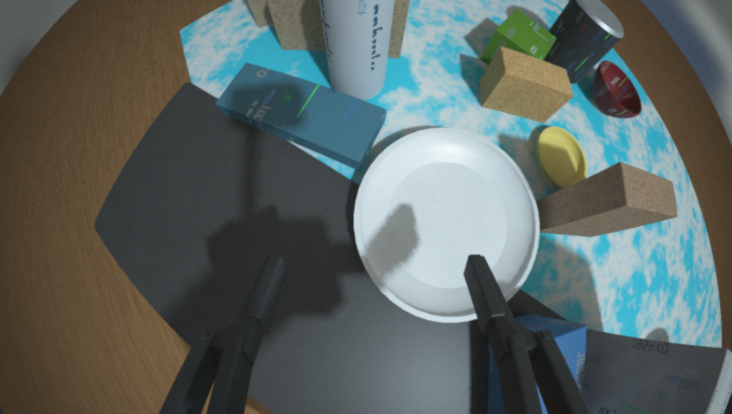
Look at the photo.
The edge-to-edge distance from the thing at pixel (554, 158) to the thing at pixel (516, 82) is 1.0 cm.
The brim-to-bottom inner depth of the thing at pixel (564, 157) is 1.0 cm.
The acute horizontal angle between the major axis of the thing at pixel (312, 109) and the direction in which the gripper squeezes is 25 degrees.
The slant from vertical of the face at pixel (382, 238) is 67 degrees.
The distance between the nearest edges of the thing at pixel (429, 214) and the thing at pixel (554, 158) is 3.7 cm.
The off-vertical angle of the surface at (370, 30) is 0 degrees.
